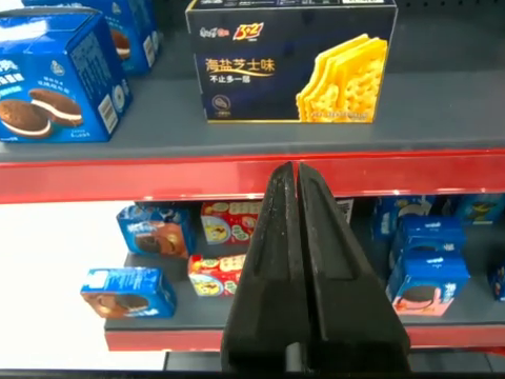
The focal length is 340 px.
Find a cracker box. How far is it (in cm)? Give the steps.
Location: (290, 54)
Endpoints: (196, 61), (385, 61)
Size in pixels = 385 − 196 = 189 px
Actual size ≈ 11.9 cm
Distance = focal length × actual size ÷ size in pixels = 340 × 11.9 ÷ 189 = 21.4 cm
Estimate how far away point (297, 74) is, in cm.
22.0
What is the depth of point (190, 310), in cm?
60.3
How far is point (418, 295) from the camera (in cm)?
56.4
